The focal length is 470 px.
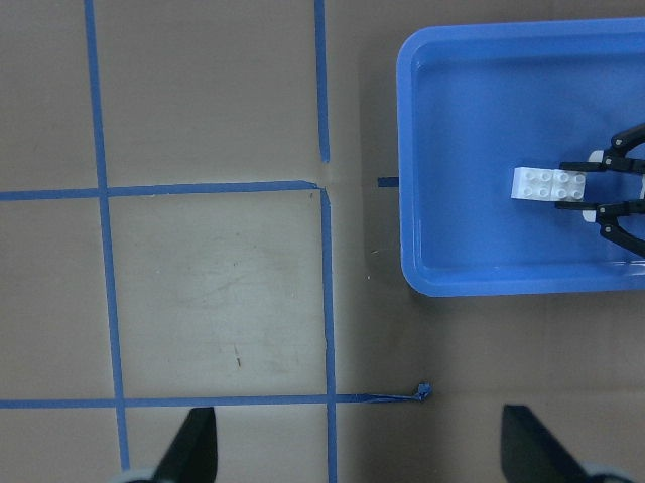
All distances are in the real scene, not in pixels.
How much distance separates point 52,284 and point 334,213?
12.75 inches

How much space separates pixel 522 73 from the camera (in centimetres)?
48.1

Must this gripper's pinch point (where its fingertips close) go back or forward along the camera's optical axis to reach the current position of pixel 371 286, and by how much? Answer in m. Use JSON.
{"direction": "forward", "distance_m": 0.352}

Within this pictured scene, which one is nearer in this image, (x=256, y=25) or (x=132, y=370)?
(x=256, y=25)

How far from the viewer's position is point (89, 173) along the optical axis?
19.95 inches

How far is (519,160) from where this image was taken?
19.37 inches

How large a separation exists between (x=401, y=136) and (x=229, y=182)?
18.8 centimetres

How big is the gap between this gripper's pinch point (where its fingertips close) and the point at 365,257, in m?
0.352

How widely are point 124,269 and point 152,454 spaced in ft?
0.718

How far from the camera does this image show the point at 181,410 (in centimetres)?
53.4

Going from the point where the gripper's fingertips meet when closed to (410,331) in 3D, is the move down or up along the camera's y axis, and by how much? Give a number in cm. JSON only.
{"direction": "down", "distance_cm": 4.0}

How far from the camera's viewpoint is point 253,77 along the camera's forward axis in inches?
19.31

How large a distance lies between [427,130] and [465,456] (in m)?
0.368

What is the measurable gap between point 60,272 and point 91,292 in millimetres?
40

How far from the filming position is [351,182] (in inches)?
19.67

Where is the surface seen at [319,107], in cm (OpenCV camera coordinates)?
(-0.5, -14.4, 49.2)

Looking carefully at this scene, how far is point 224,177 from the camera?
0.503 metres

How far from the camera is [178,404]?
53.3cm

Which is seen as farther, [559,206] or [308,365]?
[308,365]

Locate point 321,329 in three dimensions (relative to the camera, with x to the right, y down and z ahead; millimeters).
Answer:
(-3, 96, 519)

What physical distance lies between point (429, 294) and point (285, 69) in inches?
10.91

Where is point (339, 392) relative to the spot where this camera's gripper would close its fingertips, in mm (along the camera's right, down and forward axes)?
(3, 111, 367)

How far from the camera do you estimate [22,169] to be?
1.668ft

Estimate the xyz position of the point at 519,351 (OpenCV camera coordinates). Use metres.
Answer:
(0.215, 0.120, 0.516)

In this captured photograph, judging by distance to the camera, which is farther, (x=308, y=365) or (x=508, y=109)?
(x=308, y=365)
